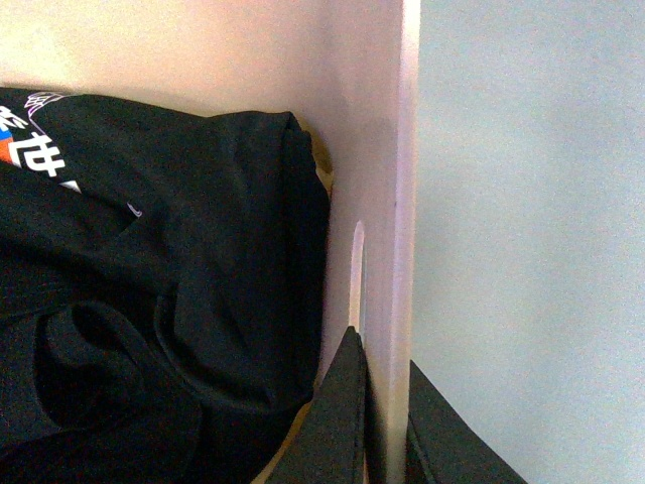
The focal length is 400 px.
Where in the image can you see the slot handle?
(355, 266)

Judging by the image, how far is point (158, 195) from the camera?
20.1cm

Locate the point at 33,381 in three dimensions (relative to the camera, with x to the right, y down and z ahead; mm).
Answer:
(-135, 63, 185)

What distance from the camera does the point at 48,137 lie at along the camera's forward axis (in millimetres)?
216

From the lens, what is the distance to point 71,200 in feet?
0.712

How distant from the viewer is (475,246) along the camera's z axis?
0.342m

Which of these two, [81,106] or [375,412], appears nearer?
[375,412]

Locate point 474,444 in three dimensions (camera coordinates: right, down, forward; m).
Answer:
(0.024, 0.032, 0.064)

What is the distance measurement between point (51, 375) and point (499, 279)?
12.55 inches

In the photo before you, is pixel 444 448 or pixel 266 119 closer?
pixel 444 448

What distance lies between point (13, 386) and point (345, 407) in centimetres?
19.2

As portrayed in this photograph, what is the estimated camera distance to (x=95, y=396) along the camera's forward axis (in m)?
0.201

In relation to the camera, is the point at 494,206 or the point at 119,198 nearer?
the point at 119,198

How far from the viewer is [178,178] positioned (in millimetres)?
196

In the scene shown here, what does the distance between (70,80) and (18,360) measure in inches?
5.96

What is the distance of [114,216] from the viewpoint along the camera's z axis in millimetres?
219

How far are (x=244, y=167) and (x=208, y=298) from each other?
0.066 metres

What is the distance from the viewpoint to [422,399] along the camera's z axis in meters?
0.072
